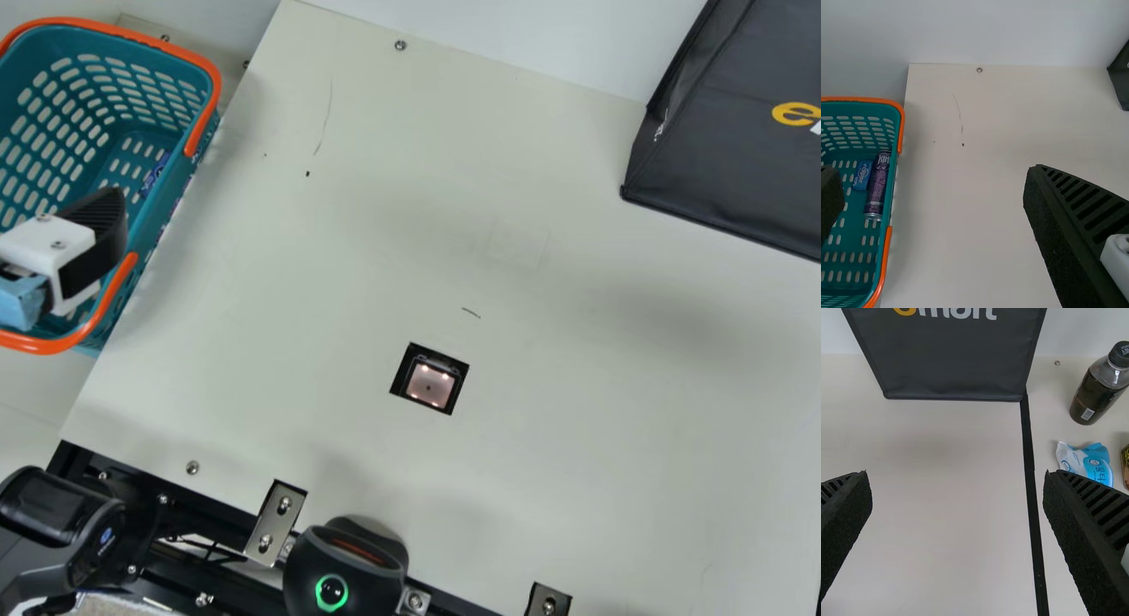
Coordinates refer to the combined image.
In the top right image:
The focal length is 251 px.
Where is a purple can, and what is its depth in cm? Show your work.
Location: (878, 186)
Opposite edges: (871, 218), (882, 152)
Size in the image = sqrt((882 - 871)**2 + (218 - 152)**2) = 67 px
Actual size ~ 15.2 cm
Depth = focal length * actual size / size in the image = 251 * 15.2 / 67 = 56.9 cm
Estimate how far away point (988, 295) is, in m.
0.381
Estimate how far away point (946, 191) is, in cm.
45.8
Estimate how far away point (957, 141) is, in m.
0.506
